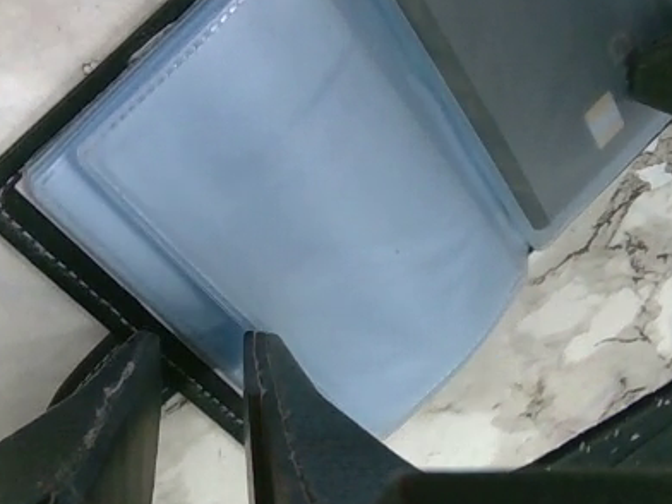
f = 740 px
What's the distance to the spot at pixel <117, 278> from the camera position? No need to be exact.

5 inches

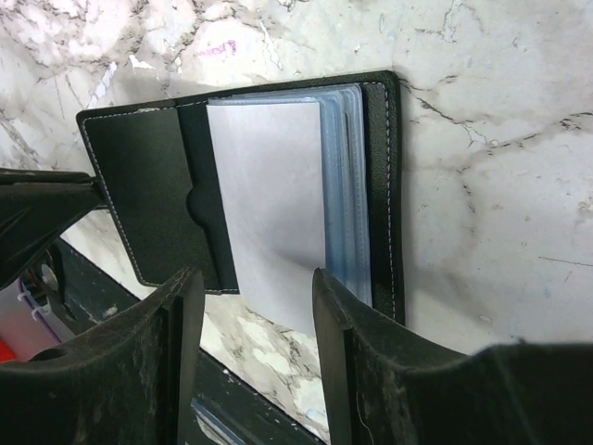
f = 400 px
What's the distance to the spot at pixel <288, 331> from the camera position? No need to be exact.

8 inches

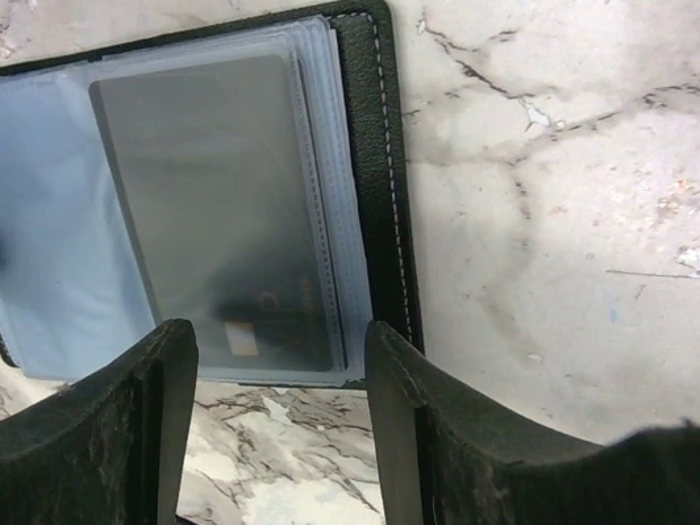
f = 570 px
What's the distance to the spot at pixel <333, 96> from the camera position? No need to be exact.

5 inches

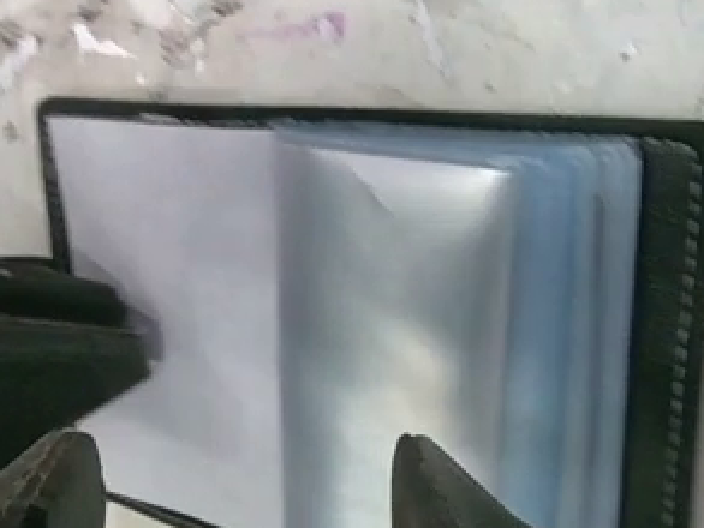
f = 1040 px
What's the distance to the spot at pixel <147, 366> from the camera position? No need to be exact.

9 inches

